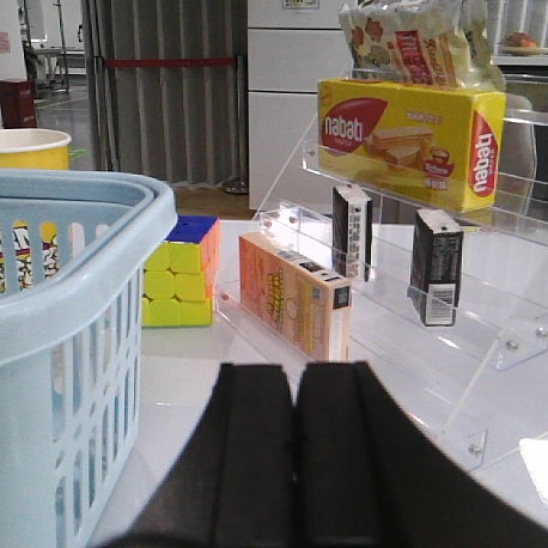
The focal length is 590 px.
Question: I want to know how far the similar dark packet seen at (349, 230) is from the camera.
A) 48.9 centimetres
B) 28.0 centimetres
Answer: A

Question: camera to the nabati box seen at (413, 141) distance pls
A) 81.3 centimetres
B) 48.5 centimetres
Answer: B

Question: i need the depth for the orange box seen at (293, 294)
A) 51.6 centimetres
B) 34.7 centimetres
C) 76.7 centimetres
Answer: A

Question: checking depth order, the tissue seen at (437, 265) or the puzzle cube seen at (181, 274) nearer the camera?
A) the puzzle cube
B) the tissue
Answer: B

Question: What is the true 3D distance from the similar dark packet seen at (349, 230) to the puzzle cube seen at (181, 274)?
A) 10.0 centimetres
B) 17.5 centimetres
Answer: B

